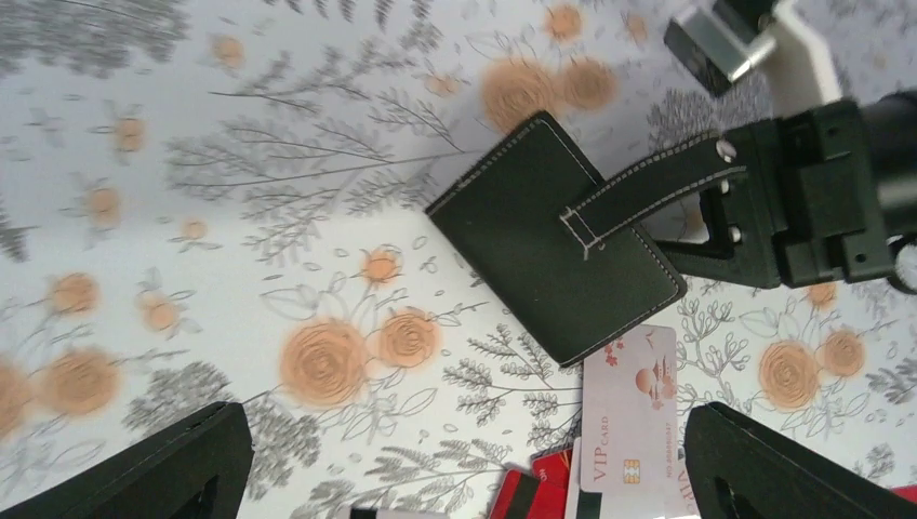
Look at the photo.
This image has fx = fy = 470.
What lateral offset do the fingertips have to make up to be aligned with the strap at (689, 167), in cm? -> 8.8cm to the right
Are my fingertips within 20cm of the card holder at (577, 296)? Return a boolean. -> true
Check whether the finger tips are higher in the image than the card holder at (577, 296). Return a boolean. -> false
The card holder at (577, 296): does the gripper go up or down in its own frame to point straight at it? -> down
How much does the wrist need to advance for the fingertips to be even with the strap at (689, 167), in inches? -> 4.5in
